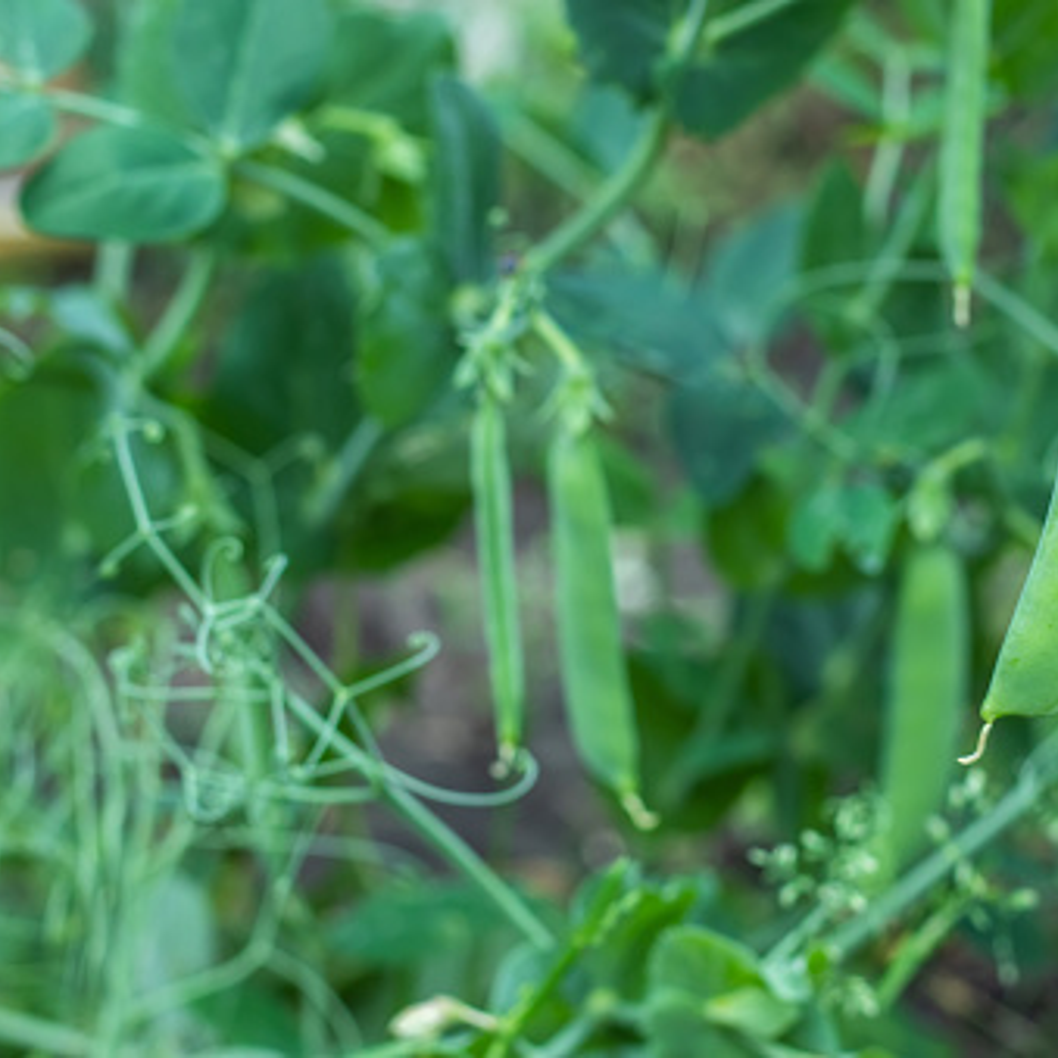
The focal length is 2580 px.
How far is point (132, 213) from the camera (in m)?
0.56
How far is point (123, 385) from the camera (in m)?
0.59
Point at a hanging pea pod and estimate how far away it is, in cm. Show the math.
Location: (591, 622)
Edges: (566, 429), (638, 825)
Apparent size = √((638 - 566)² + (825 - 429)²) = 402 px
Actual size ≈ 7.8 cm
Distance from the camera = focal length × actual size / apparent size = 2580 × 7.8 / 402 = 50.1 cm
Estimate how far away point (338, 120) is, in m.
0.61
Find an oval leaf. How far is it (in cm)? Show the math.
Location: (123, 188)
Edges: (23, 191), (223, 185)
Apparent size = √((223 - 23)² + (191 - 185)²) = 200 px
Actual size ≈ 4.3 cm
Distance from the camera = focal length × actual size / apparent size = 2580 × 4.3 / 200 = 55.5 cm
